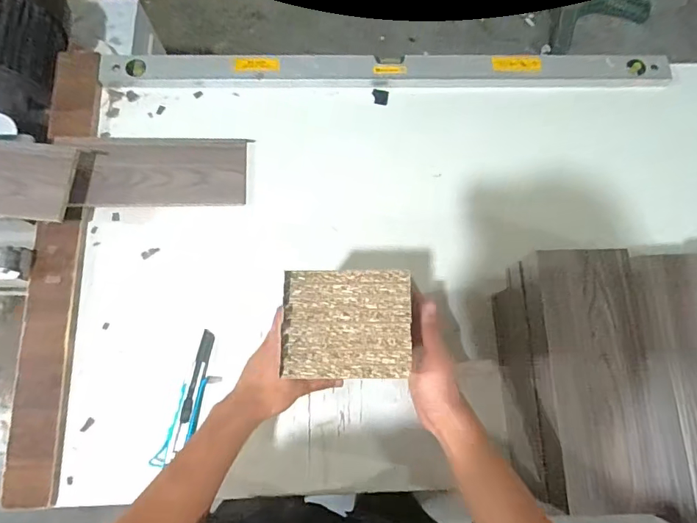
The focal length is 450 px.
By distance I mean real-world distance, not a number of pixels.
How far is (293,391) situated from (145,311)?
285mm

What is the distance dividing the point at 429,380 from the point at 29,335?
570mm

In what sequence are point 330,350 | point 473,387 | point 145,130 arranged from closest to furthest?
1. point 330,350
2. point 473,387
3. point 145,130

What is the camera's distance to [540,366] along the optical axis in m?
0.551

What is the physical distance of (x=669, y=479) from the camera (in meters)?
0.492

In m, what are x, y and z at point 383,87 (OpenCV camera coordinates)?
(0.061, -0.304, 0.787)

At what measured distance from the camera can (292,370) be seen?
39.1 cm

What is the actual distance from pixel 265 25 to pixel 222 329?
53.42 inches

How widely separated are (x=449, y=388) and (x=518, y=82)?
0.577 m

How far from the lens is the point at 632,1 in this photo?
159.3 cm

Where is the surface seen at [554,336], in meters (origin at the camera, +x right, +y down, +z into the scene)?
(0.244, 0.089, 0.532)

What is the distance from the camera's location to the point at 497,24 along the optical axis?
172.4 centimetres

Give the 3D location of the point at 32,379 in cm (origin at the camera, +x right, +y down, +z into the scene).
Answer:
(-44.6, 16.7, 63.6)

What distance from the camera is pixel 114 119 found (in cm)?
76.2

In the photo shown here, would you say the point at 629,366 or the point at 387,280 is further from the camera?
the point at 629,366

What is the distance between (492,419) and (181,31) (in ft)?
5.453

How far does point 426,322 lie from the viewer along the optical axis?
499 mm

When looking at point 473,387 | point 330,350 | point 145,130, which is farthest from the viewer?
point 145,130

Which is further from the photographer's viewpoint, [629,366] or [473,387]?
[473,387]

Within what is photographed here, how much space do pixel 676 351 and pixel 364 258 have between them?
0.419 m

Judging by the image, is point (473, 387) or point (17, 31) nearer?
point (473, 387)

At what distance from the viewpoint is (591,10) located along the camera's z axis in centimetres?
163.1

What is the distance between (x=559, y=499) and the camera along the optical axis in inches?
20.01
